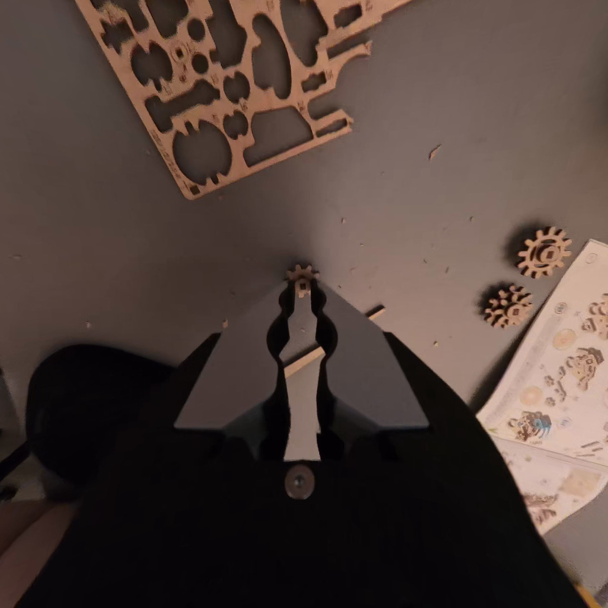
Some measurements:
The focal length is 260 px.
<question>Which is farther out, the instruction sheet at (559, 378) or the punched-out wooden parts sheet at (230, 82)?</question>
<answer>the instruction sheet</answer>
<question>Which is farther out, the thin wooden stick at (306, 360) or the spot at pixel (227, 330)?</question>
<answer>the thin wooden stick at (306, 360)</answer>
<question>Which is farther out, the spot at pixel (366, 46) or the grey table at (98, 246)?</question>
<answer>the grey table at (98, 246)</answer>
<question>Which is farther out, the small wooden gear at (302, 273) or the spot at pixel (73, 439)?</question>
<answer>the spot at pixel (73, 439)</answer>
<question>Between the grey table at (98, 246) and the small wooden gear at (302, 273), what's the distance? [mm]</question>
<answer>127 mm</answer>
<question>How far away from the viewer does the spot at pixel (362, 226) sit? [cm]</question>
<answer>15.2 cm</answer>
